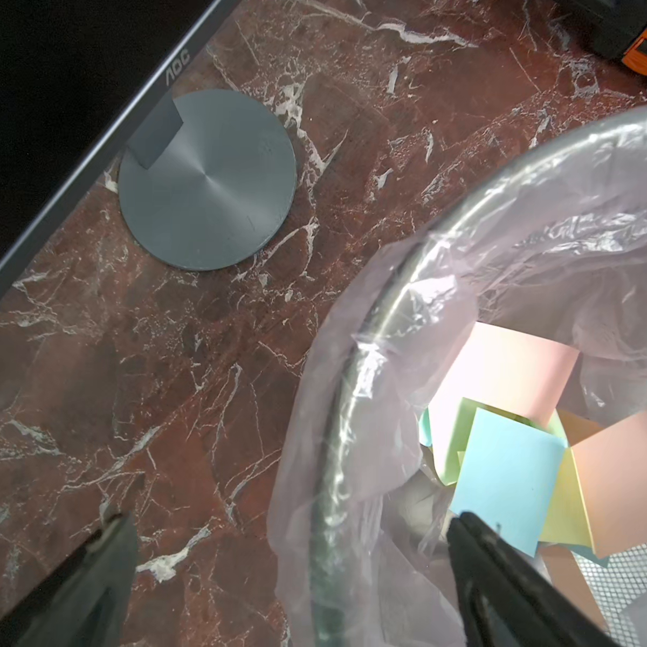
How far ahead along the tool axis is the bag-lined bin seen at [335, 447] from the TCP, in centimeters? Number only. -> 0.7
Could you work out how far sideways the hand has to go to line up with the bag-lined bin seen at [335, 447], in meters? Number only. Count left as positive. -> -0.011
